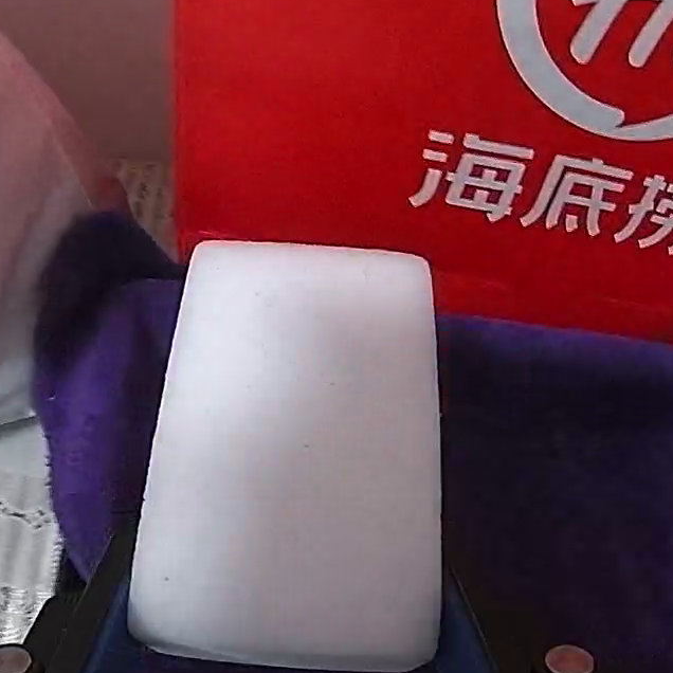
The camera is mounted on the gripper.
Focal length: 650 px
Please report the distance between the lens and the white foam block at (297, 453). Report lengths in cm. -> 10.4 centimetres.
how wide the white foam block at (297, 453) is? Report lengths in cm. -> 4.7 centimetres.
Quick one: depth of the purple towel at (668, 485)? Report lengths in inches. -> 8.5 inches.
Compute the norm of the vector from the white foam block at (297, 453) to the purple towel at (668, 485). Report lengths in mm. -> 186 millimetres.
